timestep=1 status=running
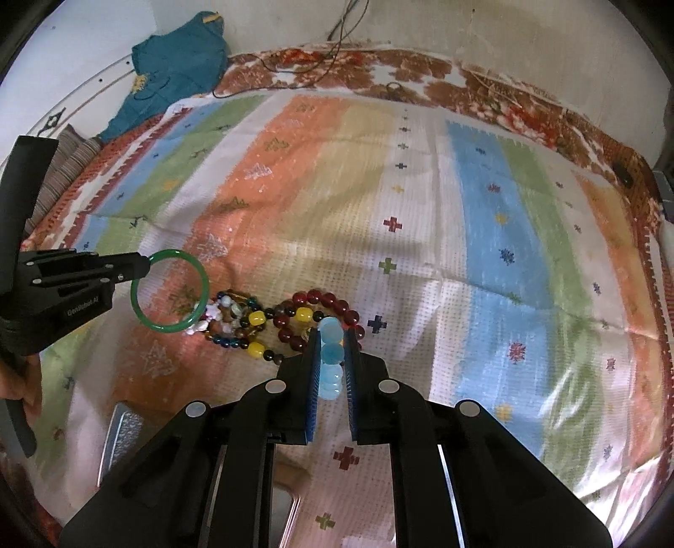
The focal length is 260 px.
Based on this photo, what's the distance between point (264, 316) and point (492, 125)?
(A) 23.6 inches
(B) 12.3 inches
A
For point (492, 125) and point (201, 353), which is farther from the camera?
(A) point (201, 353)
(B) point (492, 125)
B
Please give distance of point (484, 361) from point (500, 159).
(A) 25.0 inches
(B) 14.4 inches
B
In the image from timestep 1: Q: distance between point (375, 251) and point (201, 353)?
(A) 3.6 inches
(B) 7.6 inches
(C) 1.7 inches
B
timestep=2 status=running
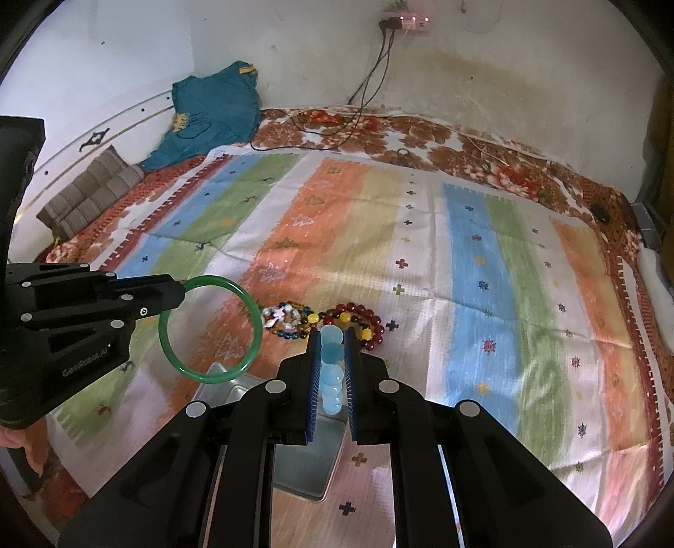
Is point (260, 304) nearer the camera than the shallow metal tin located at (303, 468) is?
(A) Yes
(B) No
B
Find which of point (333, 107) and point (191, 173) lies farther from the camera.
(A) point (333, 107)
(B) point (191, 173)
A
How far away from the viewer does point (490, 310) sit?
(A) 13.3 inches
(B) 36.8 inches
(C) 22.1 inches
A
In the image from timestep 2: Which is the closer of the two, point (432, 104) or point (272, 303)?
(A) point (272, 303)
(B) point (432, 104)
A
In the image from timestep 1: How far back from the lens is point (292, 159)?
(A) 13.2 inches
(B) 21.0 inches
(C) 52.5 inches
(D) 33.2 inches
A
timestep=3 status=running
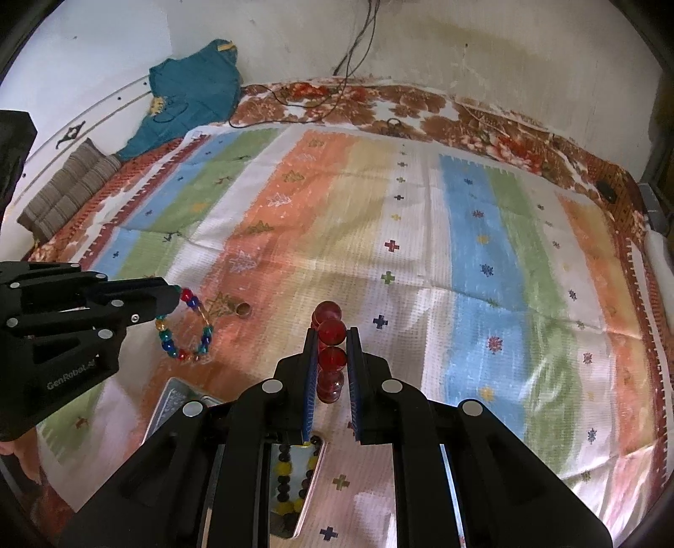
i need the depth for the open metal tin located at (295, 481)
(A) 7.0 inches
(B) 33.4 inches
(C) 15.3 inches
A
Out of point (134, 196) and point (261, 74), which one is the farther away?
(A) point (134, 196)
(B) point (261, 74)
B
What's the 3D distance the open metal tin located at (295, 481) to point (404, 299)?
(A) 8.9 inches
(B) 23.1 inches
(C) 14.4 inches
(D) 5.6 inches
A
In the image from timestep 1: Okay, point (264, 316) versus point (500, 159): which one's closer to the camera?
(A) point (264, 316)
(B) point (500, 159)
A
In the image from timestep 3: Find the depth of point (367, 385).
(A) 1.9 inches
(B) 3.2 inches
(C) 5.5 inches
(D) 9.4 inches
B
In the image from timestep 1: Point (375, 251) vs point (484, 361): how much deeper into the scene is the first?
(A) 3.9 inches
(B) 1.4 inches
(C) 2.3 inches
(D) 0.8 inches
C
